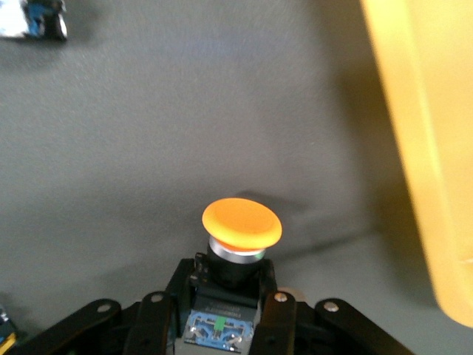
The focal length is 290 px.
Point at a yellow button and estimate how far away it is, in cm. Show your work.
Location: (244, 225)
Edges: (203, 224), (280, 224)
Size in the image = 280 − 203 = 77 px
Real size ≈ 4.0 cm
Distance = focal length × real size ÷ size in the image = 290 × 4.0 ÷ 77 = 15.1 cm
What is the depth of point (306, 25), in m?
0.139
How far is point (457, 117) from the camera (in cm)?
15.0
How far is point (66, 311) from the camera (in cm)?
19.5
